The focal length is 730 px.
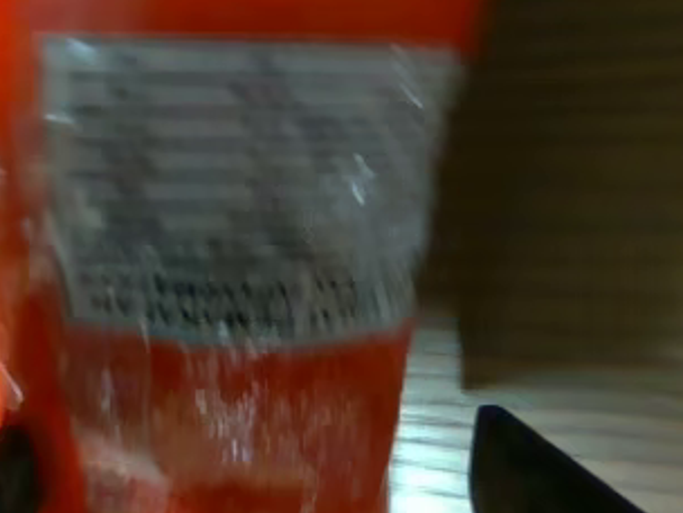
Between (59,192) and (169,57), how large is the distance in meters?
0.02

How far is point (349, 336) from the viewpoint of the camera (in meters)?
0.08

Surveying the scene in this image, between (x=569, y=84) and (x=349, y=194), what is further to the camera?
(x=569, y=84)

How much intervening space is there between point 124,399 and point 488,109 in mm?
60

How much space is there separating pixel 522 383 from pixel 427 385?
13 mm

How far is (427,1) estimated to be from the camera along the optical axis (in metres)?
0.07

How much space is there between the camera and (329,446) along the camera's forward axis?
8.2 centimetres

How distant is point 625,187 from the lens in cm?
10.2

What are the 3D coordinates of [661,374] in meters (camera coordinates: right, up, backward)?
(0.044, -0.016, -0.109)

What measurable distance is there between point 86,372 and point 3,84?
1.24 inches

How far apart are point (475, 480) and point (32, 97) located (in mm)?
67

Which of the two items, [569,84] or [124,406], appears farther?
[569,84]

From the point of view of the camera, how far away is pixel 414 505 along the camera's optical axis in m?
0.12

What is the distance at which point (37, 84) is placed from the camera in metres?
0.07

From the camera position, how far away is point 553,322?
4.24 inches

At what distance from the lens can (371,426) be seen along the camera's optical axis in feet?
0.28

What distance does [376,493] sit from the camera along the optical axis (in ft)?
0.29

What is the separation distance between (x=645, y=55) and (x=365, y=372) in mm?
55

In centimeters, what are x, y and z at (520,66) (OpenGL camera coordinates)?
(2.3, 2.5, -9.8)

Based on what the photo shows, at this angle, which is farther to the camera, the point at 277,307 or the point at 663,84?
the point at 663,84

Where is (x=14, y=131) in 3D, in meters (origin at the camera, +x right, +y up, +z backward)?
(-0.032, 0.012, -0.068)
